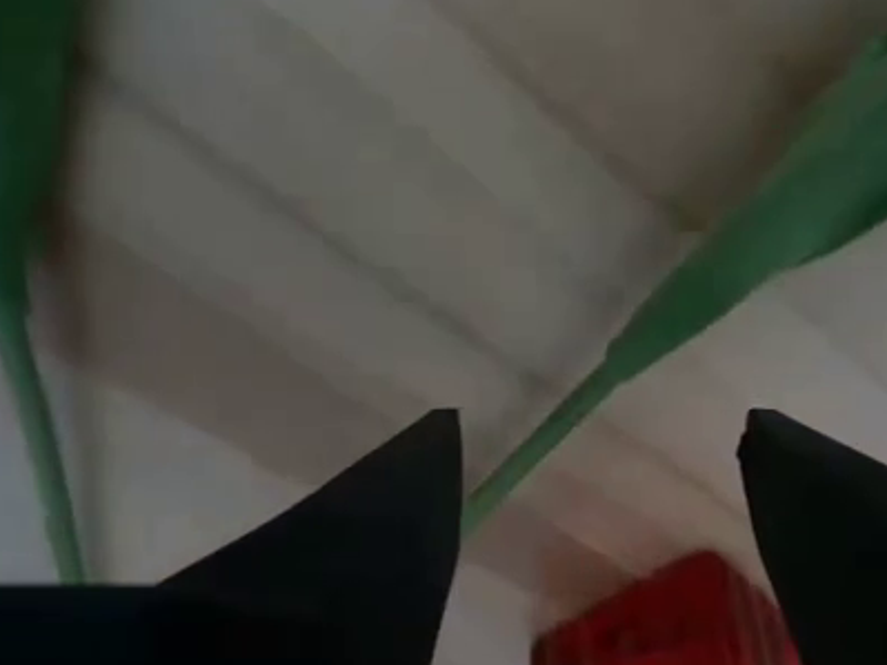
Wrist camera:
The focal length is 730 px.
how far is the hand from the green stem at pixel (5, 319) at the finger tips
Report lengths in inches.
From the end effector fingertips to the green stem at pixel (5, 319) it is 4 inches.

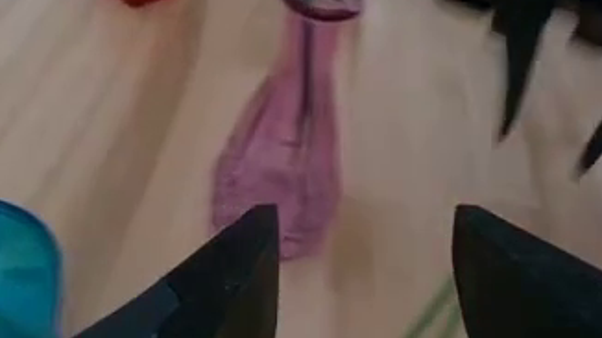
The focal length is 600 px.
how far is the hand from the purple vase at the finger tips
Report lengths in inches.
From the end effector fingertips to the purple vase it is 8 inches.

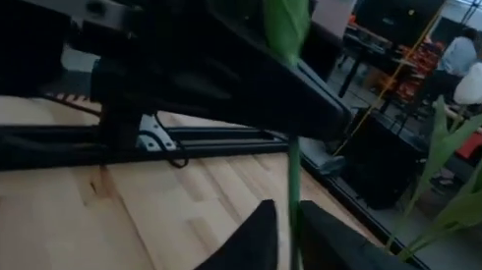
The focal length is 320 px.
how far is the hand from the white tulip at pixel (476, 87) at the finger tips
Report lengths in inches.
From the end effector fingertips to the white tulip at pixel (476, 87) it is 12 inches.

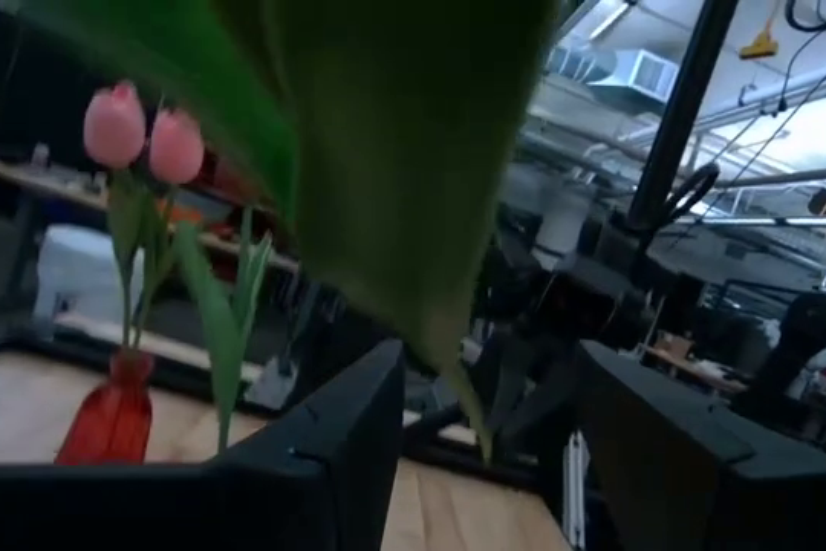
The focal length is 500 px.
how far is the hand from the pink tulip at pixel (113, 115) at the finger tips
Report lengths in inches.
From the end effector fingertips to the pink tulip at pixel (113, 115) it is 12 inches.

